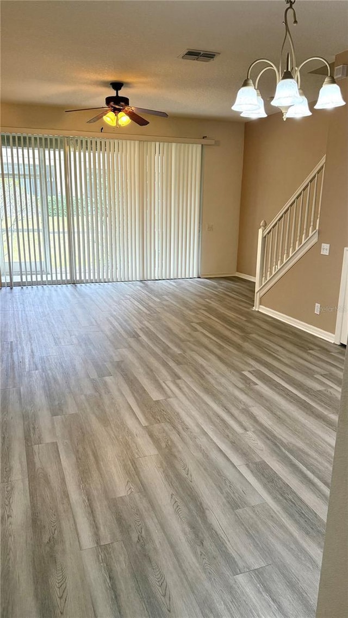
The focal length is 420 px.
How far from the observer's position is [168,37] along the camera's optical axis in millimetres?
3861

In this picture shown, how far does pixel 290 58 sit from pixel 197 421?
161 inches

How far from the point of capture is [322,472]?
2461 mm

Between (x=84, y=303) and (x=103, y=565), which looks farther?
(x=84, y=303)

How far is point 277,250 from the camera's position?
5.98 meters

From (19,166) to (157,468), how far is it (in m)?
6.05

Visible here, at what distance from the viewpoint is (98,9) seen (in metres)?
3.35

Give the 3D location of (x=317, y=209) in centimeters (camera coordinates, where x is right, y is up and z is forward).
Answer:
(209, 145, 611)

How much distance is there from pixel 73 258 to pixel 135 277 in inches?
48.4

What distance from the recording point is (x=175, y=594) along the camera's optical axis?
5.47ft

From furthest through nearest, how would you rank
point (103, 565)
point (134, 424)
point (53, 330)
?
point (53, 330), point (134, 424), point (103, 565)

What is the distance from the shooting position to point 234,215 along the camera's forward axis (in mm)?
8609

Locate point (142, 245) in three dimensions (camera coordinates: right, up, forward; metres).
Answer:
(-0.59, 1.20, 7.92)

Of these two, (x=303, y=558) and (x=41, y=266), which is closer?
(x=303, y=558)

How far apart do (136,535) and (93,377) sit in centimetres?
189

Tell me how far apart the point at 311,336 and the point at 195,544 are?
3.55 m

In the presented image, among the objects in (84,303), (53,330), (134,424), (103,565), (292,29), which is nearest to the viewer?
(103,565)

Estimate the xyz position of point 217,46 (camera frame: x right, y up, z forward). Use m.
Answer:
(0.43, 2.56, 4.08)

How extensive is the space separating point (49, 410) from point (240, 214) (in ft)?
21.5

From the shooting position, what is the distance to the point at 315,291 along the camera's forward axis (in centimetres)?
502

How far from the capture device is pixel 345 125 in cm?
440

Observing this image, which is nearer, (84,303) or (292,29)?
(292,29)

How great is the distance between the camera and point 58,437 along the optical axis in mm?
2785
